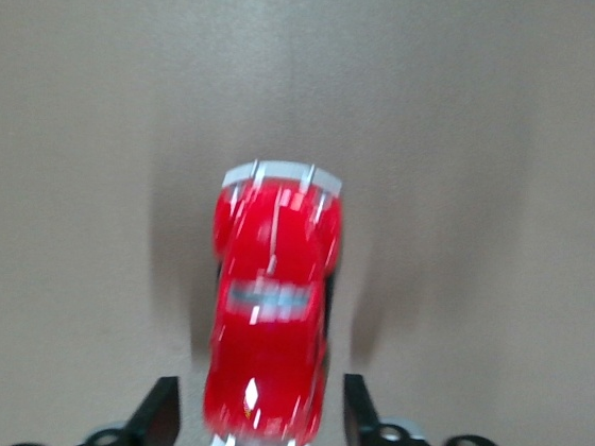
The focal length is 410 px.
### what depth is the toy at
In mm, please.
128 millimetres.

